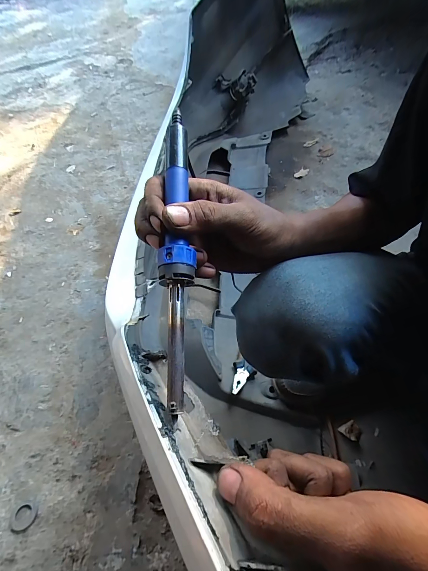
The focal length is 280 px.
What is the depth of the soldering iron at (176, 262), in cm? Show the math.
Opposite edges: (178, 109), (176, 416)
Physical size across the line of sight ≈ 22.2 cm
Size in pixels = √((178 - 176)² + (416 - 109)²) = 307 px
Depth = focal length · physical size / size in pixels = 280 · 22.2 / 307 = 20.2 cm
